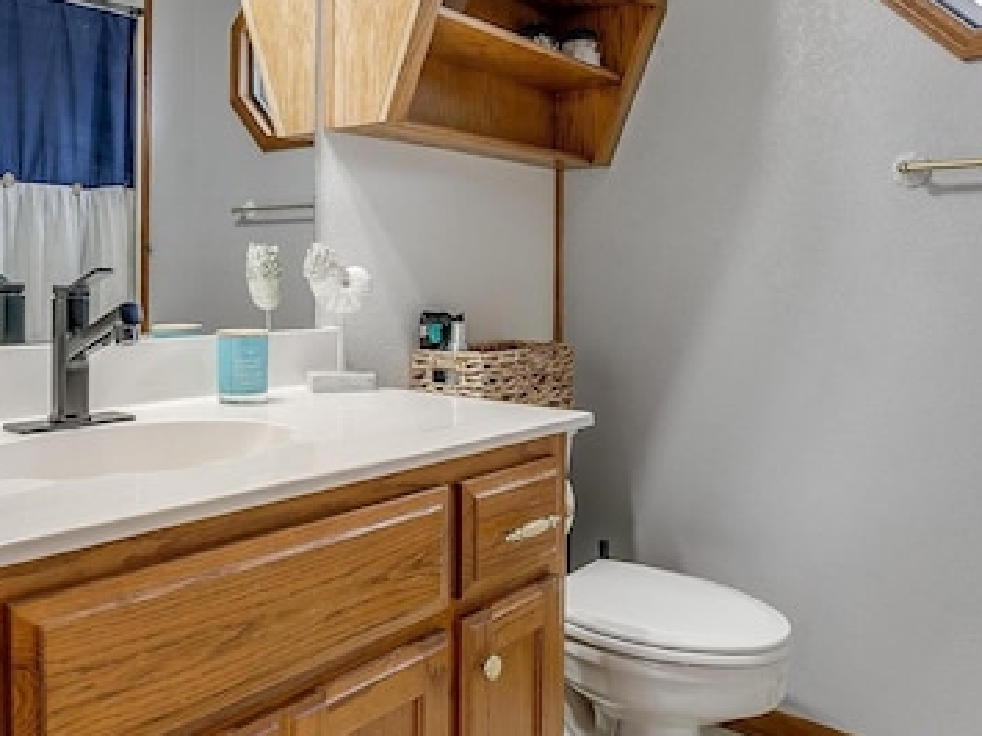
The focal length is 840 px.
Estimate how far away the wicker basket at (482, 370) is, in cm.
187.7
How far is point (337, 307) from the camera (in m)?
1.683
